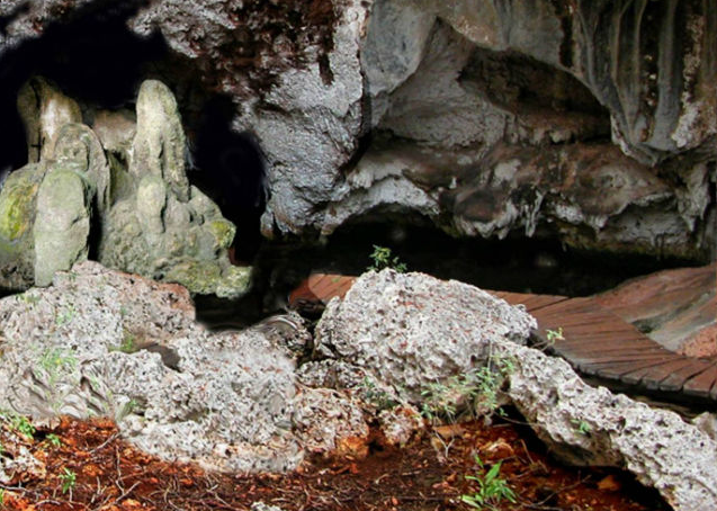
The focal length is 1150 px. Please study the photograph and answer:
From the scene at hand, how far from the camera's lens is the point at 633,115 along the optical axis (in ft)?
25.6

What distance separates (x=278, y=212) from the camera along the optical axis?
8795mm

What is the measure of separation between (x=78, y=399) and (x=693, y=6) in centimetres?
467

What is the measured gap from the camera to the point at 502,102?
873 cm

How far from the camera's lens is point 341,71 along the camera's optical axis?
8.13 metres

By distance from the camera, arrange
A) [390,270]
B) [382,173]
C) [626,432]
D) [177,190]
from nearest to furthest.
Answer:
[626,432] → [390,270] → [177,190] → [382,173]

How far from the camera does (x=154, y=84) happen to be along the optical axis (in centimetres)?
769

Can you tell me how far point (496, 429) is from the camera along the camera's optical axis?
17.1 ft

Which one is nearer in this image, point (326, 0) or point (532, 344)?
point (532, 344)

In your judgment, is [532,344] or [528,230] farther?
[528,230]

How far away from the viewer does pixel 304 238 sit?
8.84m

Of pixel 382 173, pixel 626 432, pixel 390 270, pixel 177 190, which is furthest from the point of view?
pixel 382 173

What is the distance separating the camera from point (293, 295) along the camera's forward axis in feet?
23.0

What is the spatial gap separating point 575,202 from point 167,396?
178 inches

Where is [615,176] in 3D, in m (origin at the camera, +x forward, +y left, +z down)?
(8.47, -1.88, -0.58)

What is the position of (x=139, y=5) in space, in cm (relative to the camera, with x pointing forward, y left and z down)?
(773, 149, -170)

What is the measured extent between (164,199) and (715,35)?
3.71 metres

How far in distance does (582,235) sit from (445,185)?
3.69 ft

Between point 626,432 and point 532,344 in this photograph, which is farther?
point 532,344

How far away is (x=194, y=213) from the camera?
7.58 metres

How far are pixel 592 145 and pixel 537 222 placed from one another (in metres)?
0.71

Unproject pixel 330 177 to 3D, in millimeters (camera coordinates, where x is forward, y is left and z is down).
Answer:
(8629, 211, -588)

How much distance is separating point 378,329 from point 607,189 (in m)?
3.62
